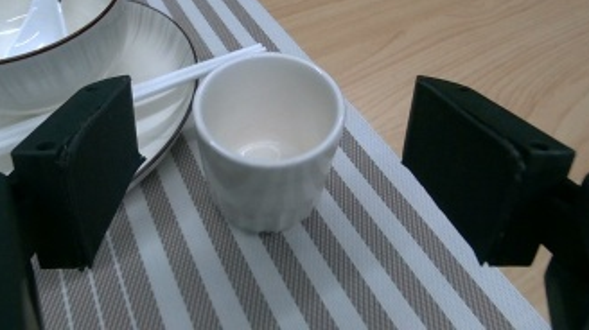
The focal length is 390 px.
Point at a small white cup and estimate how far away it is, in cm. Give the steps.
Position in the image: (270, 106)
Edge pixels: (269, 54), (269, 230)
Apparent size = 230 − 54 = 176 px
True size ≈ 8.6 cm
Distance = focal length × true size ÷ apparent size = 390 × 8.6 ÷ 176 = 19.1 cm
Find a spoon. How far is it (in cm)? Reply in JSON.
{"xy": [42, 29], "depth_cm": 23.7}
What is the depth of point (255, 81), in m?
0.198
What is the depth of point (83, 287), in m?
0.184
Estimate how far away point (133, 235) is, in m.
0.200
